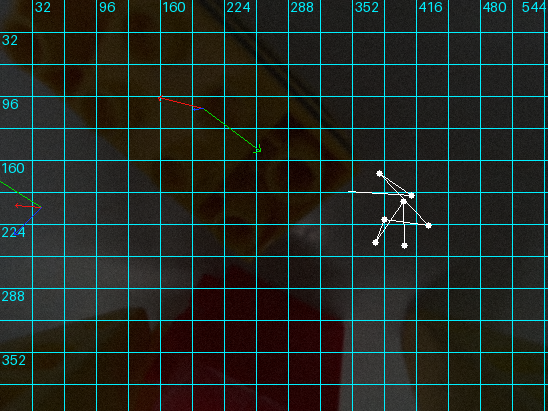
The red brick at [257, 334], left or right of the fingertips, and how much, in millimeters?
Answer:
Left 5 millimetres.
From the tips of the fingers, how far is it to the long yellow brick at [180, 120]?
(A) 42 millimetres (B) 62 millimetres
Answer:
(B) 62 millimetres
